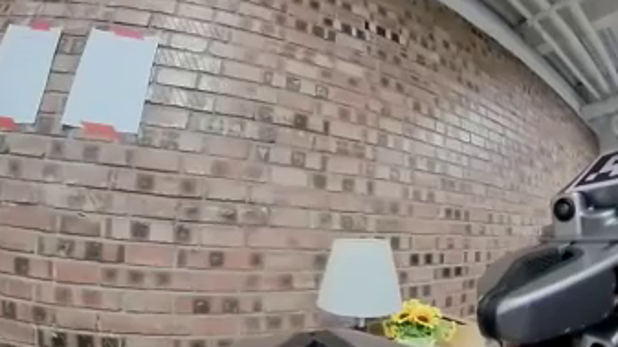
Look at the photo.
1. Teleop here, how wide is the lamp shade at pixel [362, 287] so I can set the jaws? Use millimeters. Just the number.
174
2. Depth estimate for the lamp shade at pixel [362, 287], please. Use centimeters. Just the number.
59.2
